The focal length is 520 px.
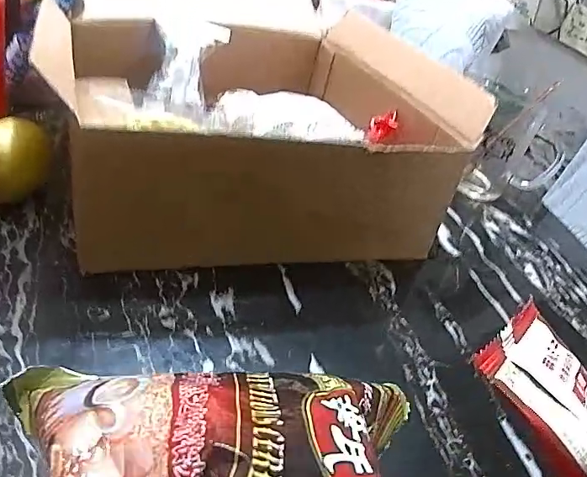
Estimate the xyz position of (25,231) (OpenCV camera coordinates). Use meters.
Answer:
(-0.159, -0.009, 0.281)

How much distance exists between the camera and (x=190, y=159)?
242mm

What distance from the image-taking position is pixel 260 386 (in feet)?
0.294

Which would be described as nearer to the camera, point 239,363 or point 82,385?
point 82,385

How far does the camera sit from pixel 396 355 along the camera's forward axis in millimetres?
273

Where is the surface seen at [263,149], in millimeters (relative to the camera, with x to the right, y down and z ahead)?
(-14, -44, 251)

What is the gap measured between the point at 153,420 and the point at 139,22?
407mm

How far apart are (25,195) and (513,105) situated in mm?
389

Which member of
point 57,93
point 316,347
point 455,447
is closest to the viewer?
point 57,93

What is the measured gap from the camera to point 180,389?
0.088 m

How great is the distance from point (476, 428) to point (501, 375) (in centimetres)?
12.3

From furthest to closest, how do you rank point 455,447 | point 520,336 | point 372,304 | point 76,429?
point 372,304 > point 455,447 > point 520,336 > point 76,429

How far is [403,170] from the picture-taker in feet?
0.962

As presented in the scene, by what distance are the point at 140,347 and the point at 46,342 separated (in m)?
0.046

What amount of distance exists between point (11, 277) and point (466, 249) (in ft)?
1.055

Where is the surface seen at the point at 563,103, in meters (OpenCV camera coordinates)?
(1.268, -0.675, 2.133)

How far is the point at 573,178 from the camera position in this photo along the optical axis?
78.9cm

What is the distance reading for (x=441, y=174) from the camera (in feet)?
1.026

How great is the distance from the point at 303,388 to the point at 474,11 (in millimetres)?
836

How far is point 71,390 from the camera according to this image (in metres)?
0.091

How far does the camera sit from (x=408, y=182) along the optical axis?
0.303 m

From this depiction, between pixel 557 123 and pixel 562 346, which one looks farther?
pixel 557 123

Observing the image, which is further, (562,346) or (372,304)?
(372,304)
